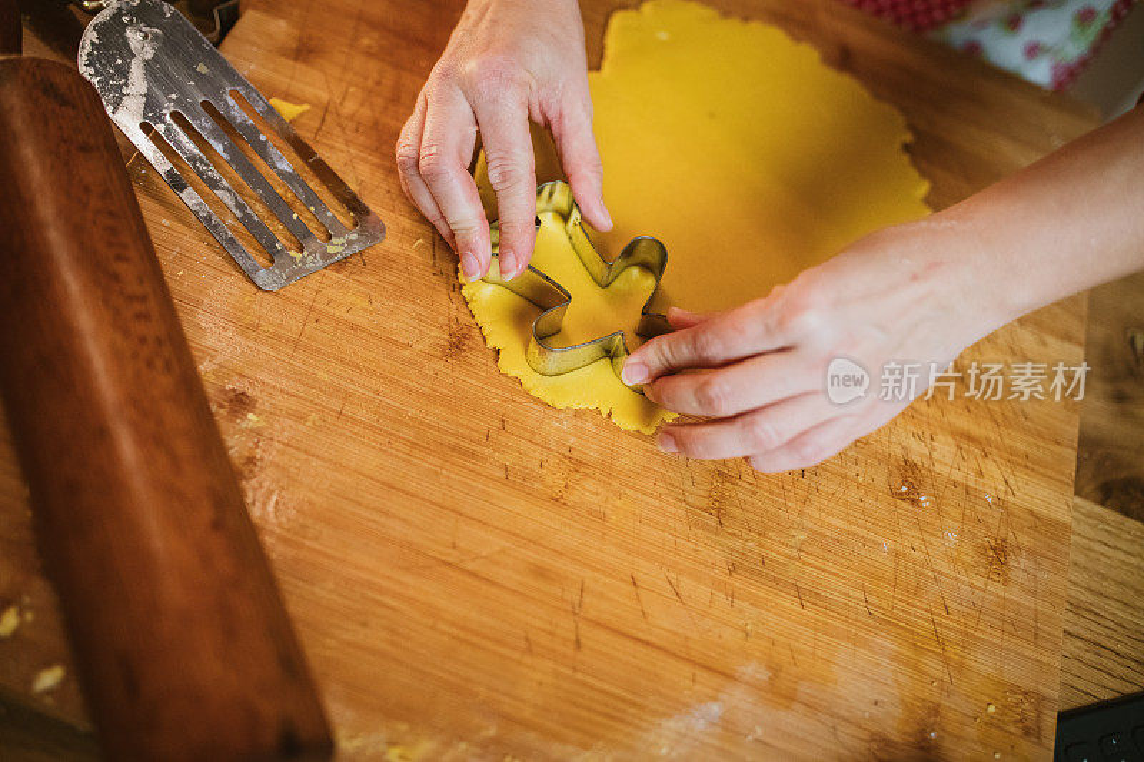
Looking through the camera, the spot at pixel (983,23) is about 44.5 cm away.
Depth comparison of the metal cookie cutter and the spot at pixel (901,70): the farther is the spot at pixel (901,70).
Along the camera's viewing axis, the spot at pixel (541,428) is 31.7 cm out.
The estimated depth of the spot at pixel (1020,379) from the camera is 36.6 cm.
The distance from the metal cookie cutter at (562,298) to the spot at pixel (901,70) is 25.5 cm.
